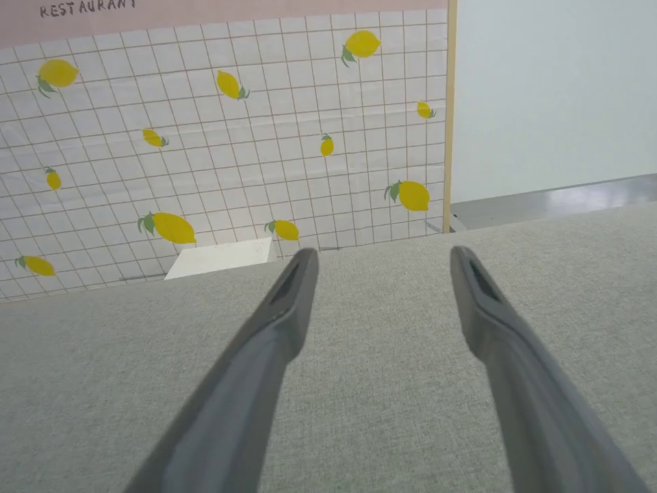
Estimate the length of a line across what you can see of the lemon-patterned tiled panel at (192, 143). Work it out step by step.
Real size ≈ 47.9 cm
Edges: (177, 26), (205, 245)
Size in the image = √((205 - 177)² + (245 - 26)²) = 221 px
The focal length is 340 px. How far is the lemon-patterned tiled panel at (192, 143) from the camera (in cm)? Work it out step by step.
Depth = focal length × real size / size in the image = 340 × 47.9 / 221 = 73.7 cm
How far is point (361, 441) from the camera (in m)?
0.171
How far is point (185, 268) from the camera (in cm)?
77.6
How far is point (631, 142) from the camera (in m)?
1.157
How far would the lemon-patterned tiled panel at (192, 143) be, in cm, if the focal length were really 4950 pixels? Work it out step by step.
Depth = focal length × real size / size in the image = 4950 × 47.9 / 221 = 1072.9 cm
